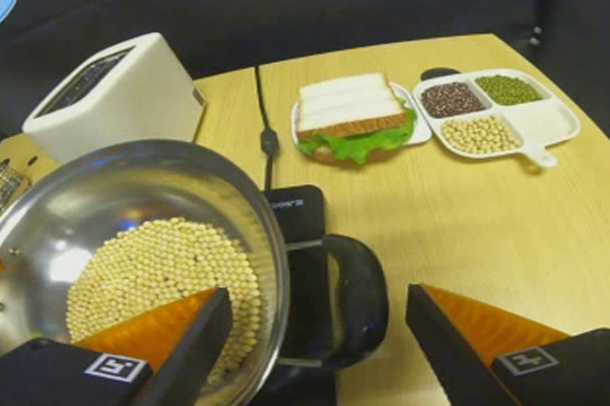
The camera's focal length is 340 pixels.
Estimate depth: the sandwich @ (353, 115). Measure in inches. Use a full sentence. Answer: The distance between the lens and the sandwich @ (353, 115) is 10 in.
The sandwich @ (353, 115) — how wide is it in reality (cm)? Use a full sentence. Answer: The breadth of the sandwich @ (353, 115) is about 10 cm.
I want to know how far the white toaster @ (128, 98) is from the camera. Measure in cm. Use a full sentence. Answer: The estimated depth of the white toaster @ (128, 98) from the camera is 27 cm.
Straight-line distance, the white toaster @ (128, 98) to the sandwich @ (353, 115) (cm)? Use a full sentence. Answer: As the crow flies, the white toaster @ (128, 98) to the sandwich @ (353, 115) is 21 cm.
